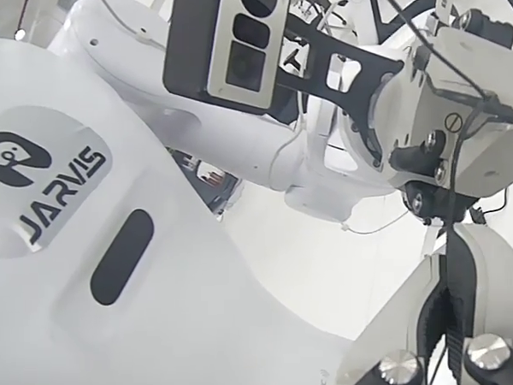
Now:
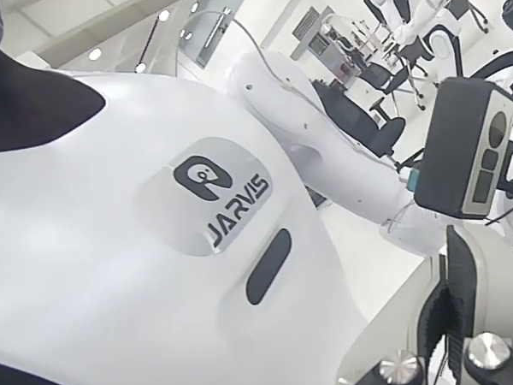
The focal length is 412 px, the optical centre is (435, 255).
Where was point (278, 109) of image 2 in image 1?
[135, 65]
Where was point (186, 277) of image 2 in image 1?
[2, 286]
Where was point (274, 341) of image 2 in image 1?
[145, 343]
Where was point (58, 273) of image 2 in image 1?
out of view
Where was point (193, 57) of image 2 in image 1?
hidden
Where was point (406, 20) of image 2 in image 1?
out of view
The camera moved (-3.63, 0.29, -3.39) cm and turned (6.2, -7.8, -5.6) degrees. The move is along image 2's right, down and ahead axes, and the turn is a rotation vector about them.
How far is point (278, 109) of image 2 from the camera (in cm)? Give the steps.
In image 1: (135, 65)
Lens distortion: too large to triangulate
Estimated depth ≈ 43.9 cm
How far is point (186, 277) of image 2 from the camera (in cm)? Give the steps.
In image 1: (2, 286)
Lens distortion: too large to triangulate
Estimated depth ≈ 23.8 cm
